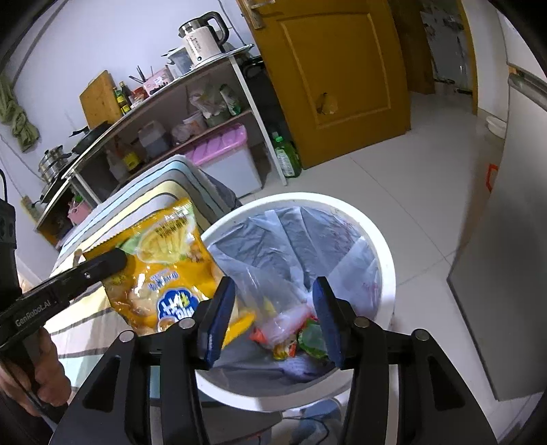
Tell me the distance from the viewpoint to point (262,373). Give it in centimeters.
21.8 cm
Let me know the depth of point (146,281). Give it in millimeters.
140 mm
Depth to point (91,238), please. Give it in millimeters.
356 mm
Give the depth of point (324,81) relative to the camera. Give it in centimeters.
81.8 cm
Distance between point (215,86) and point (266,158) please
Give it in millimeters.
590 mm
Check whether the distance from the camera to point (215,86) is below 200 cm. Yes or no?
Yes
